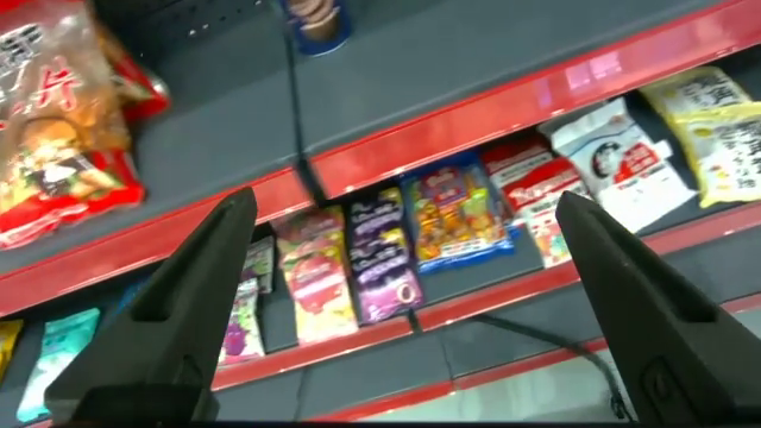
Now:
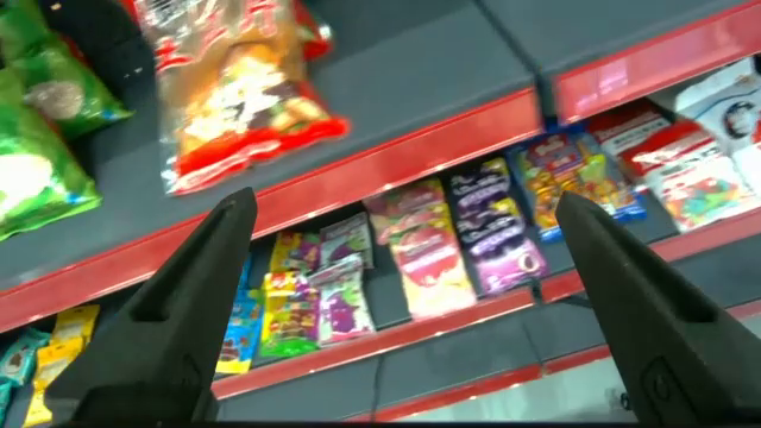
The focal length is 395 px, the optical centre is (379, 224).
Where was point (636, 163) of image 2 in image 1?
[512, 198]
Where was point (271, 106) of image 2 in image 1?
[68, 176]
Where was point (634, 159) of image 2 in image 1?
[511, 195]
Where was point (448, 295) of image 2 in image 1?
[331, 323]
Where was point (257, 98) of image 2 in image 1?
[53, 169]
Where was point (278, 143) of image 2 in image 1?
[85, 206]
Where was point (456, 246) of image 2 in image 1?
[344, 274]
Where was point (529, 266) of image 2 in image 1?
[406, 297]
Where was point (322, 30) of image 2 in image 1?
[159, 87]
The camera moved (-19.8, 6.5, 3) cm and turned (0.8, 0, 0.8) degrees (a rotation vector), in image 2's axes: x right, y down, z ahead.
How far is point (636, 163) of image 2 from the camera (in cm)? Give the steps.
In image 1: (512, 198)
Lens distortion: small
With the camera's turn undone = (512, 198) rotated by (-0.8, 0, -0.8) degrees = (512, 202)
Shift in x = 512 - 636 = -124 px
Pixels from centre = 512 - 379 = 133 px
Depth = (focal length * move right - pixels from centre * move ahead) / shift = (395 * (-19.8) - 133 * 3) / (-124) = (-7821 - 399) / (-124) = -8220 / (-124) = 66.3 cm
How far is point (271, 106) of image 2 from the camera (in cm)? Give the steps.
In image 1: (68, 176)
Lens distortion: small
With the camera's turn undone = (68, 176) rotated by (-0.8, 0, -0.8) degrees = (68, 186)
Shift in x = 68 - 271 = -203 px
Pixels from centre = 68 - 379 = -311 px
Depth = (focal length * move right - pixels from centre * move ahead) / shift = (395 * (-19.8) - (-311) * 3) / (-203) = (-7821 - (-933)) / (-203) = -6888 / (-203) = 33.9 cm
